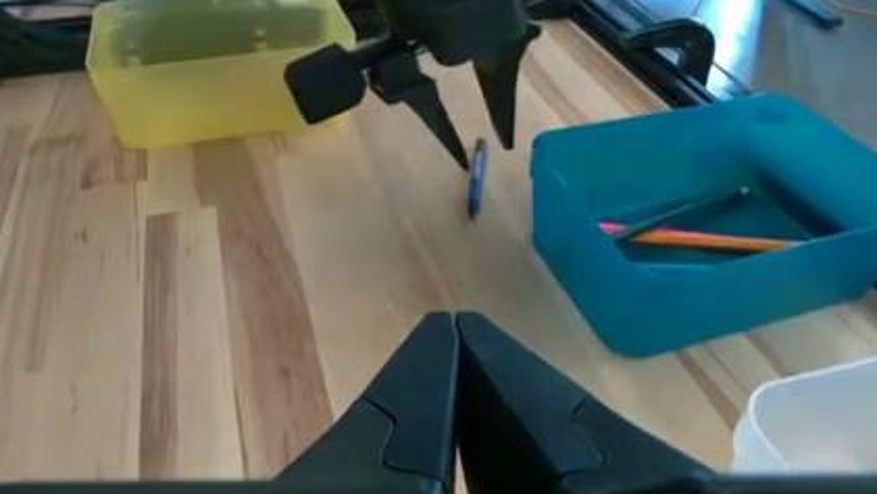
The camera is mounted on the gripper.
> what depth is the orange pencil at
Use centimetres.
about 40.4 cm
